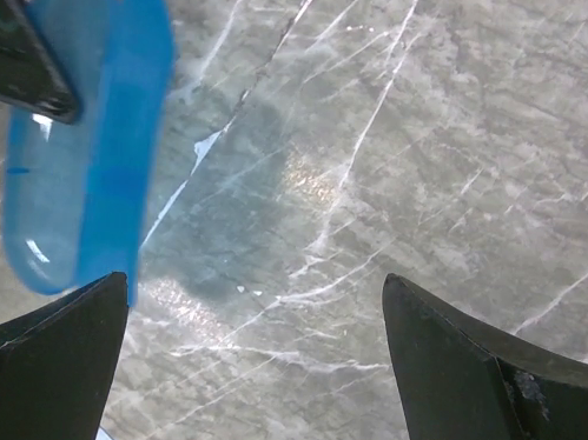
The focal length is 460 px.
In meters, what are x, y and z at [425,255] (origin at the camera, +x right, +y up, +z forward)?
(0.073, -0.020, 0.262)

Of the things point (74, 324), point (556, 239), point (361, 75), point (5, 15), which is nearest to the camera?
point (74, 324)

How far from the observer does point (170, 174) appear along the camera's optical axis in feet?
0.960

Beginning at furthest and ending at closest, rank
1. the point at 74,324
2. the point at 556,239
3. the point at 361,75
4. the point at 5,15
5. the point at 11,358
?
the point at 361,75 → the point at 556,239 → the point at 5,15 → the point at 74,324 → the point at 11,358

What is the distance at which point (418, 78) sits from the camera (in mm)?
269

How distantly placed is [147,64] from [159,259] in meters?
0.142

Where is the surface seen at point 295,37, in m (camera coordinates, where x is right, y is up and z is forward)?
(0.000, 0.111, 0.284)

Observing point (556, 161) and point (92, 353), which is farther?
point (556, 161)

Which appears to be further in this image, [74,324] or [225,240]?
[225,240]

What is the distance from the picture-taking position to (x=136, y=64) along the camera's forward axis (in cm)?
18.0

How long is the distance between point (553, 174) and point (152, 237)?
9.23 inches

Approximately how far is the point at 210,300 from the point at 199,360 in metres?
0.038

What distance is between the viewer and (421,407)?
0.112 meters

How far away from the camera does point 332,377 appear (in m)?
0.267

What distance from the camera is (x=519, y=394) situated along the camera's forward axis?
0.068 meters

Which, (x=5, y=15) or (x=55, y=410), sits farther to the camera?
(x=5, y=15)

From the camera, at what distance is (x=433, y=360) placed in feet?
0.338

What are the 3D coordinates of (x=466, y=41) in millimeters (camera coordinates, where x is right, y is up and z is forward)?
(96, 100, 266)

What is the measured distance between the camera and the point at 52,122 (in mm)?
237

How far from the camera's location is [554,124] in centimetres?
25.5

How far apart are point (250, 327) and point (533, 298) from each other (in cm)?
15.7

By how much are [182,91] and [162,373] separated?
18.0 cm

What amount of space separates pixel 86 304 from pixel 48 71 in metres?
0.161
